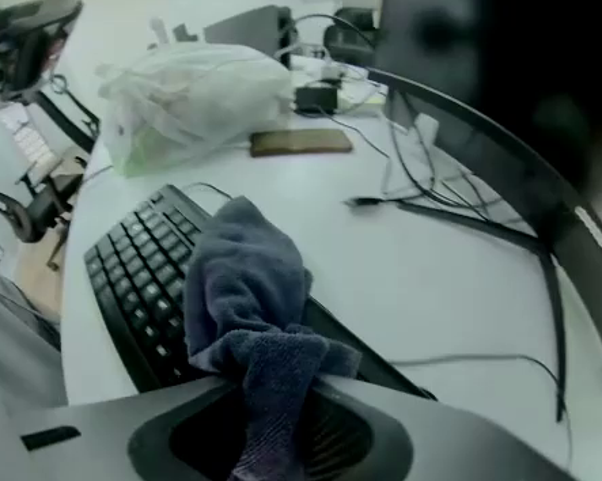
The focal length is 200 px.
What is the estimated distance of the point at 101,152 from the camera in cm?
34.5

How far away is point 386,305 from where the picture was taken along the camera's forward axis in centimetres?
16.0

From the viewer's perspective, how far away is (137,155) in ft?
0.848

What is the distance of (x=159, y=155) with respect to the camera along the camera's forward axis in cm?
26.8

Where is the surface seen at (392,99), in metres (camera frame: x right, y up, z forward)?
(0.178, 0.275, 0.357)

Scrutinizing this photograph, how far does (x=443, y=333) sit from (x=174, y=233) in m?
0.251

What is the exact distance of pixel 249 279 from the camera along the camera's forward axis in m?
0.112

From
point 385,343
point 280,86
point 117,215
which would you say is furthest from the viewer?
point 280,86

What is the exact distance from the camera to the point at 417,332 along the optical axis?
5.73 inches

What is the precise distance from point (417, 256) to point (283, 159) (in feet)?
0.699

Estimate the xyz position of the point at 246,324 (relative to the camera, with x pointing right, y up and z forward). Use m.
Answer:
(-0.028, -0.043, 0.099)

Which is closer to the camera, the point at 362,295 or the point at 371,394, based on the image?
the point at 371,394

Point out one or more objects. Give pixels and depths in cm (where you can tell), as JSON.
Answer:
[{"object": "cloth", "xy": [245, 284]}, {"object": "keyboard", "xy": [139, 284], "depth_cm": 13.6}, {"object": "monitor", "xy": [495, 68]}]

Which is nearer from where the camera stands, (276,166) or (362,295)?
(362,295)

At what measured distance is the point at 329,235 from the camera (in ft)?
0.670

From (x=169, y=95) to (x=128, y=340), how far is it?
312 millimetres

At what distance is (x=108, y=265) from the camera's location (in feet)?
0.477

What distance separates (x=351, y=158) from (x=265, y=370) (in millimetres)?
298
